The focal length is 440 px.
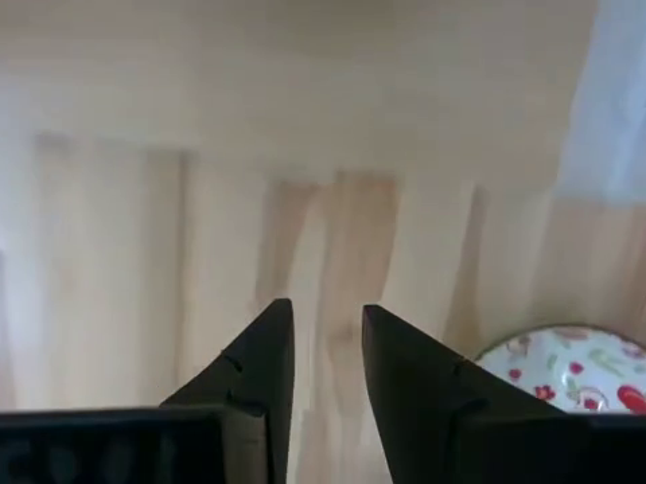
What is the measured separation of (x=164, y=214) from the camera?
0.323m

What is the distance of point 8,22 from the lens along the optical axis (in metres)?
0.309

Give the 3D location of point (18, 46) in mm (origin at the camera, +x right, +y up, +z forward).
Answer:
(-231, 149, 312)

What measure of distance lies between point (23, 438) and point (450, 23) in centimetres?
32.3

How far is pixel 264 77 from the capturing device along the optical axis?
1.001 ft

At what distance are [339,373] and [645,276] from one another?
0.217 meters

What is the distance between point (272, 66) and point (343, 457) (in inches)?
11.76

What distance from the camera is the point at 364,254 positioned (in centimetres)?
31.6

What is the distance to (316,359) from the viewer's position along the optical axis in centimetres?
32.9

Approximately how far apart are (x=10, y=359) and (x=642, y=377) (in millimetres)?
482

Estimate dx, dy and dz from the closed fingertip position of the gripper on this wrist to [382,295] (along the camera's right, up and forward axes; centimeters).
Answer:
(4.0, -1.8, 20.9)

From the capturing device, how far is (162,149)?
317mm

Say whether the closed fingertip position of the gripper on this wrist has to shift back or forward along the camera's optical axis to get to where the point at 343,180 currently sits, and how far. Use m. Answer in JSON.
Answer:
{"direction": "forward", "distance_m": 0.202}

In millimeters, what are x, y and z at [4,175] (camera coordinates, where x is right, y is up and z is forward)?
(-254, 53, 328)

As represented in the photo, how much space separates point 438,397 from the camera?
0.065 m

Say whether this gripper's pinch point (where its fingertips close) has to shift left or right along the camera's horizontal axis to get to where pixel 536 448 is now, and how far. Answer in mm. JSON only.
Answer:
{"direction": "right", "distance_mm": 19}

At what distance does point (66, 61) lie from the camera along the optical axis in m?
0.312

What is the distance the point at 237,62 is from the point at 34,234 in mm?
211

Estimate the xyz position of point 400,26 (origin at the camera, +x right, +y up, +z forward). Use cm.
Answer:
(5.1, 14.4, 29.5)

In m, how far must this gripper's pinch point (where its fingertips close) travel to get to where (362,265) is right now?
0.209

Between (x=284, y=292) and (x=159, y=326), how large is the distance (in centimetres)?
10.4

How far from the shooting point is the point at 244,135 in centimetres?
31.2
